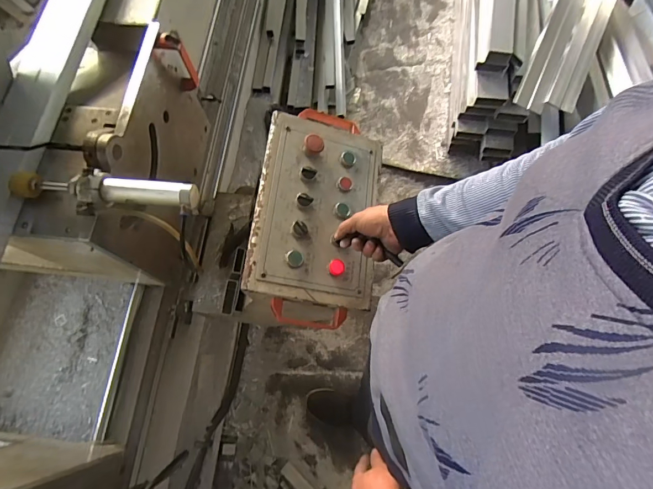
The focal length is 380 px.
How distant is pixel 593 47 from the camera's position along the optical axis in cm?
118.6

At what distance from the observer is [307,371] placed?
1.31 metres

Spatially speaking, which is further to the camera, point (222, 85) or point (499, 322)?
point (222, 85)

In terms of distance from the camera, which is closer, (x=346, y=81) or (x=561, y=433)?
(x=561, y=433)

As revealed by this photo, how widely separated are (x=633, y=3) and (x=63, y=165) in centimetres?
192.2

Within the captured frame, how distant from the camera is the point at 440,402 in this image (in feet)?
0.78

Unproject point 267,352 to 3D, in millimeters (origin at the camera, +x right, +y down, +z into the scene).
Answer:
(-204, 376, 1333)

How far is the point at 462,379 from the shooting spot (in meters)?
0.22

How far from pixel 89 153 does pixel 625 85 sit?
1.58 meters

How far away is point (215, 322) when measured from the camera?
47.14 inches

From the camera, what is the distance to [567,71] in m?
1.16

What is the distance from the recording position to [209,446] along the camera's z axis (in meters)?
1.08

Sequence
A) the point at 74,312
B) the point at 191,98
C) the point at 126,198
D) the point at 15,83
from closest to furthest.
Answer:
the point at 126,198 → the point at 15,83 → the point at 191,98 → the point at 74,312

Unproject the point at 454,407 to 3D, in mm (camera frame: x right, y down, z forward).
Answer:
(74, 94, 223)

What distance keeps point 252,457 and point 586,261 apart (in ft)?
4.12

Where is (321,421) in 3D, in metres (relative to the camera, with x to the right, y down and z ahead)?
(-0.015, 0.581, 1.263)

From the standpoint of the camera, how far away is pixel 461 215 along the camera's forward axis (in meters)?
0.52

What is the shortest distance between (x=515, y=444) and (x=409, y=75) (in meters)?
1.76

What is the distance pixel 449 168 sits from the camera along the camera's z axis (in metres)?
1.53

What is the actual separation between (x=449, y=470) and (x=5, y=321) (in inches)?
46.39

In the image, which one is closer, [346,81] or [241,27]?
[241,27]

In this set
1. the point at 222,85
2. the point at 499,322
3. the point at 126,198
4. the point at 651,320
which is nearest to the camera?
the point at 651,320

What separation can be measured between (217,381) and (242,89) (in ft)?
3.23
